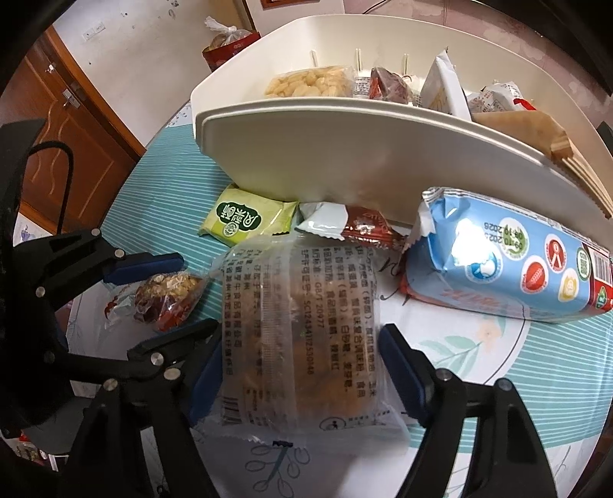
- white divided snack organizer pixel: (345, 153)
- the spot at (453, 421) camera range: 47 millimetres
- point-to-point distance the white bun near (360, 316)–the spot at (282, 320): no white bun in view
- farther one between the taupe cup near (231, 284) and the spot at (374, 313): not in this picture
